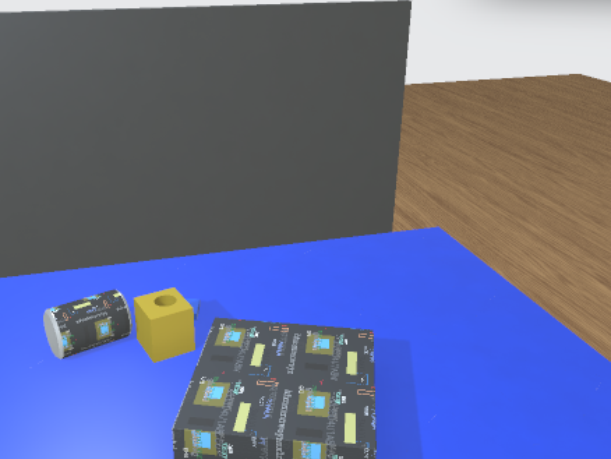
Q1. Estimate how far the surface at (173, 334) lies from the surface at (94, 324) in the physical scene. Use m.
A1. 0.113

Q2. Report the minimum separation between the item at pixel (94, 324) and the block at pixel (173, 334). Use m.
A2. 0.007

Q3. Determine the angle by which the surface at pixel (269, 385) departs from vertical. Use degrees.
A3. 90

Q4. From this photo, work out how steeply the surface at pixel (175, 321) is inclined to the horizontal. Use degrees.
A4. 89

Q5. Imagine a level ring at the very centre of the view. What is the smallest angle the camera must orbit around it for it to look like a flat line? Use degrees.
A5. 24

